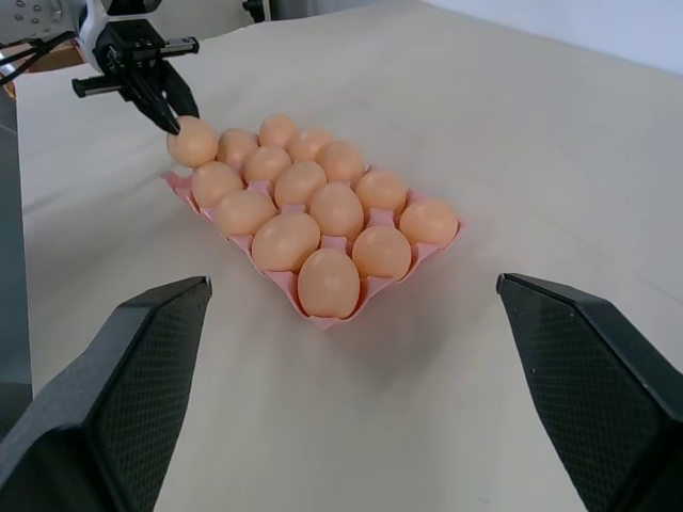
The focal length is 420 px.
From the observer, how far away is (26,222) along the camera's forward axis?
0.376 m

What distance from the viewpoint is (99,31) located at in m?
0.342

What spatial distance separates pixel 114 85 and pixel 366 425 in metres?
0.328

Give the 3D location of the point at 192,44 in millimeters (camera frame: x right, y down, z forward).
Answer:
(-130, -191, 383)

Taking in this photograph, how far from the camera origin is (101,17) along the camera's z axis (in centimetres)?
33.8

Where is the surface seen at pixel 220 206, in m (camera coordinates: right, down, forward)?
(-0.083, -0.035, 0.307)

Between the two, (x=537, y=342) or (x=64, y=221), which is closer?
(x=537, y=342)

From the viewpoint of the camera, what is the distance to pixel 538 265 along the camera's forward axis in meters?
0.311

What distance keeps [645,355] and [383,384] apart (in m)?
0.195

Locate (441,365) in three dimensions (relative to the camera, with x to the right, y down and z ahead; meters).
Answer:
(0.064, 0.067, 0.255)

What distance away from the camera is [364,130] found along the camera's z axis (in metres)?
0.475

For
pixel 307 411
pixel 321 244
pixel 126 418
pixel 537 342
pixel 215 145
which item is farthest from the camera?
pixel 215 145

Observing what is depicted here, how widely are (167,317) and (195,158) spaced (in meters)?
0.308

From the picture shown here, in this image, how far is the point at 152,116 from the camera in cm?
34.9

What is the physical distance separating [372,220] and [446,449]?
0.160 metres

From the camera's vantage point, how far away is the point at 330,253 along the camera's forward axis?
10.51 inches

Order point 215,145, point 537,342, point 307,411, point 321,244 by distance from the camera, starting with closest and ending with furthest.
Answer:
point 537,342
point 307,411
point 321,244
point 215,145

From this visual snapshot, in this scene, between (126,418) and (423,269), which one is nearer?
(126,418)

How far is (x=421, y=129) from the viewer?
0.470 metres

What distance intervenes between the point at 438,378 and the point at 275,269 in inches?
4.77

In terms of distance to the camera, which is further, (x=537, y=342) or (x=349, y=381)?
(x=349, y=381)

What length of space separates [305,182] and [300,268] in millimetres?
80

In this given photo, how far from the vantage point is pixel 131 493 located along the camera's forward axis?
0.063 meters
